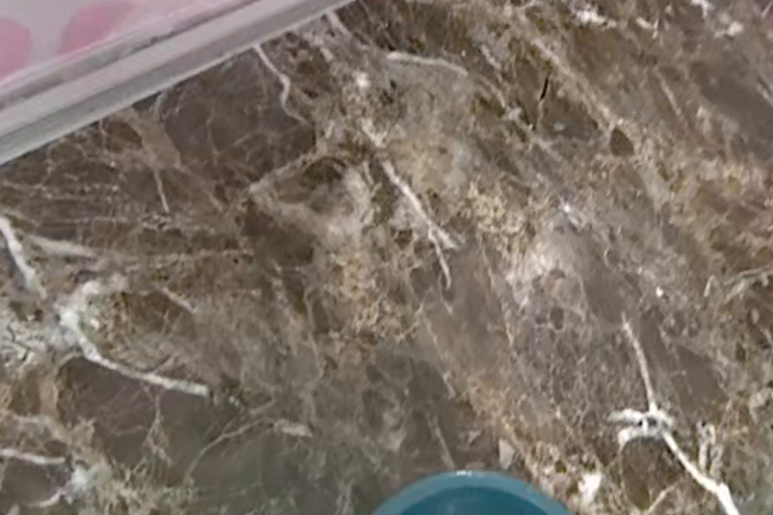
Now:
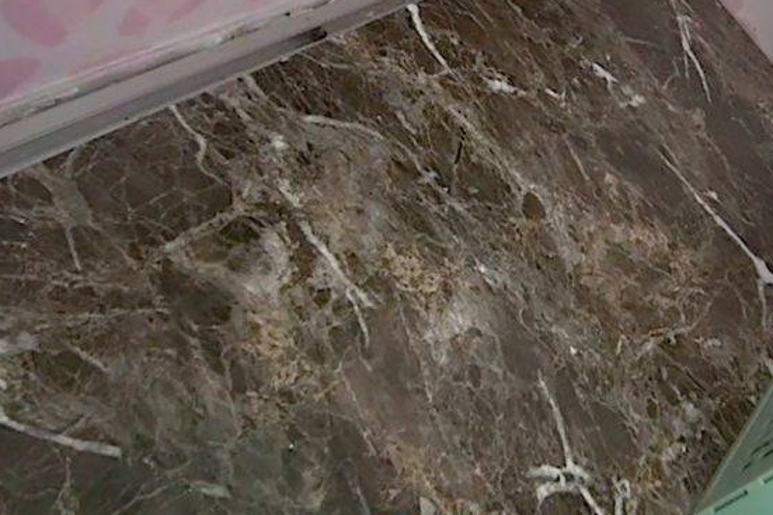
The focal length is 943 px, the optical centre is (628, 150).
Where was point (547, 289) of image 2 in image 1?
[634, 229]
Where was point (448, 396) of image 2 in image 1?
[529, 338]
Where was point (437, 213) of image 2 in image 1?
[521, 152]
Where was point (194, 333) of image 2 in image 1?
[278, 274]
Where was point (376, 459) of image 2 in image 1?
[456, 401]
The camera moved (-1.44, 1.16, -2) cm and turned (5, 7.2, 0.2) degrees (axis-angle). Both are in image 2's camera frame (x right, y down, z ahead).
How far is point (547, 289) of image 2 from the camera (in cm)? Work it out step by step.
In image 1: (634, 229)
Lens distortion: small, but non-square pixels can throw off triangulation
Estimated depth: about 49.3 cm
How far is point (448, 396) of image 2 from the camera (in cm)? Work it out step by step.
In image 1: (529, 338)
Lens distortion: small, but non-square pixels can throw off triangulation
Estimated depth: about 42.3 cm
